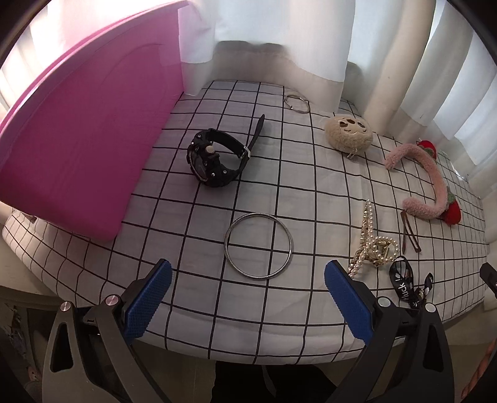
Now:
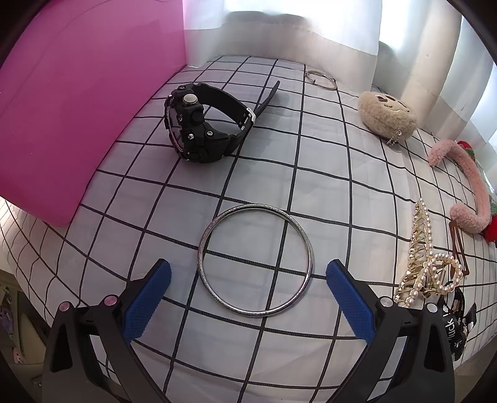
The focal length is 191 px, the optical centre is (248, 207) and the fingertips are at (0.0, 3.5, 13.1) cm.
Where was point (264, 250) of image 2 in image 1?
[263, 240]
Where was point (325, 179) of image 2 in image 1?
[298, 192]
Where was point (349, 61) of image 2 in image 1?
[320, 88]
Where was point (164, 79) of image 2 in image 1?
[169, 110]
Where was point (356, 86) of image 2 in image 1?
[326, 107]
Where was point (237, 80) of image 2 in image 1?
[230, 111]
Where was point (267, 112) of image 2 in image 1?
[257, 142]
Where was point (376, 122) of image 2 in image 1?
[337, 143]
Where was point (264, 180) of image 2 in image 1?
[258, 196]
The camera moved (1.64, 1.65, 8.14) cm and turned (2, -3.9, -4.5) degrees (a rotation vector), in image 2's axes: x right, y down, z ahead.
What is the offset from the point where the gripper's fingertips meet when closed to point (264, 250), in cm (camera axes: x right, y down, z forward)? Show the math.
Same point in image 1: (263, 240)
Lens distortion: small
With the camera's turn undone = (263, 240) rotated by (-2, 3.9, 4.5) degrees = (273, 249)
Disparity in x = 273 − 264 = 9 px, too small to triangulate
Depth ≈ 11.9 cm
Right of the camera = (x − centre x) × depth ÷ focal length = (264 − 248) × 11.9 ÷ 191 = 1.0 cm
Down from the camera = (y − centre y) × depth ÷ focal length = (250 − 207) × 11.9 ÷ 191 = 2.7 cm
Offset = (right, down, depth) − fingertips = (1.0, 2.7, 11.9) − (0.0, 3.5, 13.1) = (1.0, -0.8, -1.2) cm
Between the fingers? maybe
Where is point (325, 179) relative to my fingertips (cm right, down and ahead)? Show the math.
Same point in image 1: (298, 192)
Lens distortion: small
With the camera's turn undone = (298, 192) rotated by (-2, 3.9, 4.5) degrees = (313, 203)
Disparity in y = 203 − 179 = 24 px
Pixels from centre = 203 − 207 = -4 px
Depth = (focal length × move down − pixels from centre × move ahead) ÷ disparity = (191 × 1.65 − (-4) × 8.14) ÷ 24 = (315.15 − (-32.56)) ÷ 24 = 347.71 ÷ 24 = 14.5 cm
Right of the camera ≈ 6.3 cm
Down from the camera ≈ -2.3 cm
Offset = (right, down, depth) − fingertips = (6.3, -2.3, 14.5) − (0.0, 3.5, 13.1) = (6.3, -5.8, 1.4) cm
Between the fingers? no
